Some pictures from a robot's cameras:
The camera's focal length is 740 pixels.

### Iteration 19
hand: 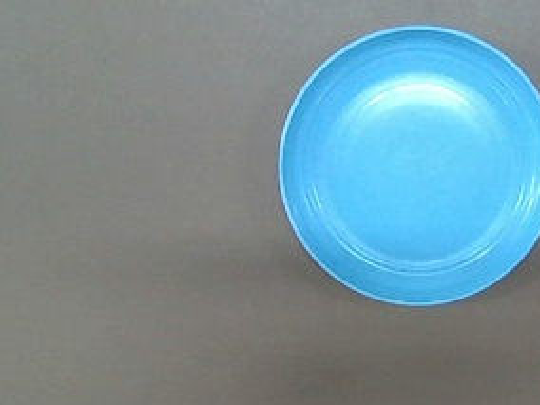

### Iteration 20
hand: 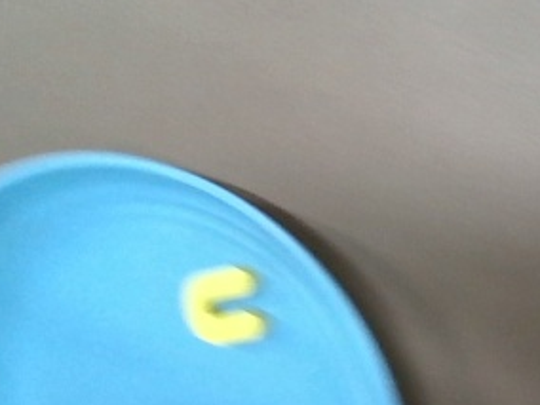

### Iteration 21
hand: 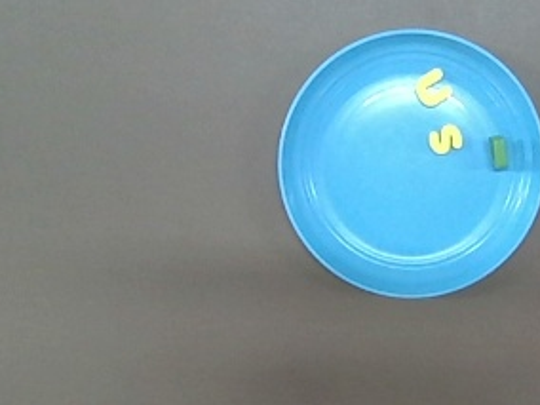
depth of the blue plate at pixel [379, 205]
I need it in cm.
55.9
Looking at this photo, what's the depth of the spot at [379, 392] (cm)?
58.6
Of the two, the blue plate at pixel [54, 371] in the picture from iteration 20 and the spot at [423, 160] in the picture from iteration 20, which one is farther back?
blue plate at pixel [54, 371] in the picture from iteration 20
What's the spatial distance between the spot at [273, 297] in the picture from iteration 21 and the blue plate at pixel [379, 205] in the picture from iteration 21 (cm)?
11.3
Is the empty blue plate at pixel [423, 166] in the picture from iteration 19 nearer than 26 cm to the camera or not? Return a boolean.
False
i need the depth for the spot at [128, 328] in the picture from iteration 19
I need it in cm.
59.2
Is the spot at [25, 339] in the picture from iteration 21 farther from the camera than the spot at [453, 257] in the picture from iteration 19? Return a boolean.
True
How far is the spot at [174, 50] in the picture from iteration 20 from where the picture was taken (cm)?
24.6
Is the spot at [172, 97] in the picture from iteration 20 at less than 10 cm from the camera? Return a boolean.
False
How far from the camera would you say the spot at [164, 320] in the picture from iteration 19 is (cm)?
58.6
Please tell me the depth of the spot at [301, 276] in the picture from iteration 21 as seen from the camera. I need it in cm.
58.4
